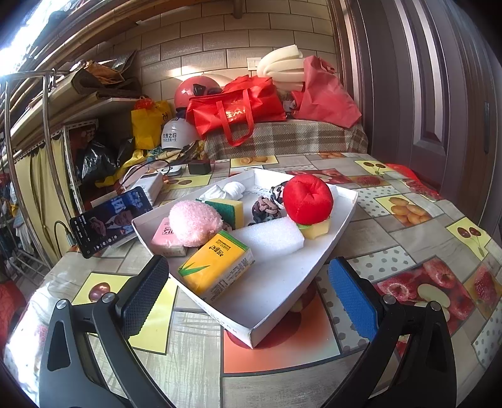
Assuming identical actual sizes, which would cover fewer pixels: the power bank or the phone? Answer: the power bank
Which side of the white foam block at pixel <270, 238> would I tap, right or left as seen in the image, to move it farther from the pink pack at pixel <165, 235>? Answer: left
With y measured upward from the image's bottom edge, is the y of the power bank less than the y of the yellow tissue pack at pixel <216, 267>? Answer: no
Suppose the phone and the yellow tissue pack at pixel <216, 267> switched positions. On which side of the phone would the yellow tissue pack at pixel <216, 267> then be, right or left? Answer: left
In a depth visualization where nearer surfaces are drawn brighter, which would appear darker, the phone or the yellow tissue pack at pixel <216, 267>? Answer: the phone
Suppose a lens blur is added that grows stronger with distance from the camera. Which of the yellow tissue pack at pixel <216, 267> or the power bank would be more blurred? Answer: the power bank
